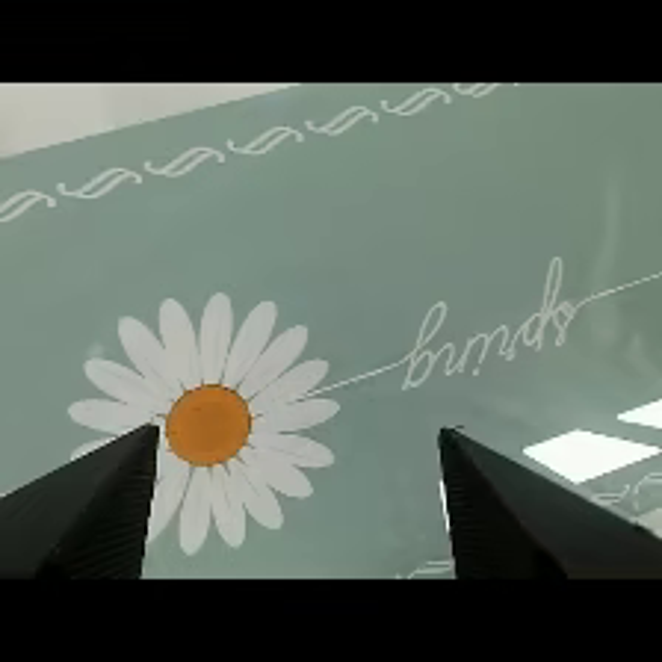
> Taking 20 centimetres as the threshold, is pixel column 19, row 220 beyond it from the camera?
Yes.
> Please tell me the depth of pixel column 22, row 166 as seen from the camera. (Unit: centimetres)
27 centimetres.
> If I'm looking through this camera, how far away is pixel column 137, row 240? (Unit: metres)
0.29 metres.
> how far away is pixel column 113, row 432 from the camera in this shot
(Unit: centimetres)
31 centimetres.
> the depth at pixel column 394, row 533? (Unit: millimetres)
357 millimetres.
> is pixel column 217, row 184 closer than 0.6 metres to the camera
Yes.
